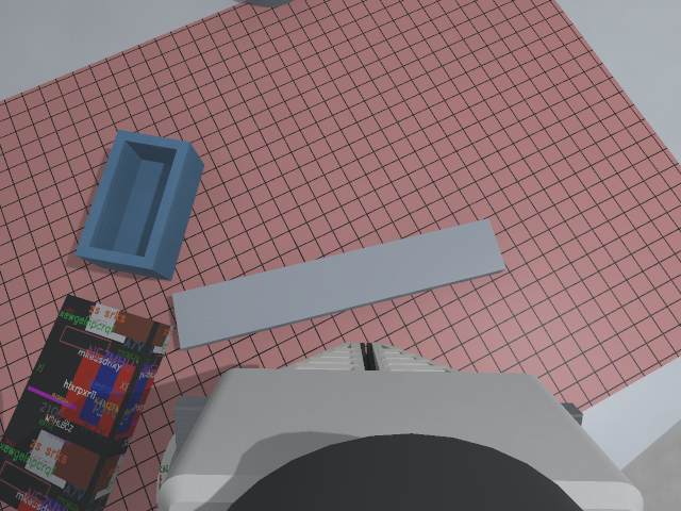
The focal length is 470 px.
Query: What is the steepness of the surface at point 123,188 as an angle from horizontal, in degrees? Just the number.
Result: 90
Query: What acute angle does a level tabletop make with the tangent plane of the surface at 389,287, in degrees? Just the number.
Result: 0
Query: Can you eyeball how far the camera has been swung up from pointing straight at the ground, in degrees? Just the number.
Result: 15
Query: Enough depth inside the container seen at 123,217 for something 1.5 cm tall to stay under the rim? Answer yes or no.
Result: Yes.
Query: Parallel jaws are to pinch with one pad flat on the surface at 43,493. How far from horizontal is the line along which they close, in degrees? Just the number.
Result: 72
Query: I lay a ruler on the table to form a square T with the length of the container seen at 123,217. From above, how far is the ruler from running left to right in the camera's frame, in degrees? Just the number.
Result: 11
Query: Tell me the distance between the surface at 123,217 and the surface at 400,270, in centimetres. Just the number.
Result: 16.7
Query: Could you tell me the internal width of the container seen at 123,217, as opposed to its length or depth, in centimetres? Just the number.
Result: 3.1
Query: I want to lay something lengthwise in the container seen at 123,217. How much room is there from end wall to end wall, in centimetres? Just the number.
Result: 6.4
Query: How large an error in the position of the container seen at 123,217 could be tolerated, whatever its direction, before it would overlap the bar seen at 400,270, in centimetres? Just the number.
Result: 1.1
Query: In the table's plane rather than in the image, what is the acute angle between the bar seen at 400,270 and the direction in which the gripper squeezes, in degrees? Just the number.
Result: 15
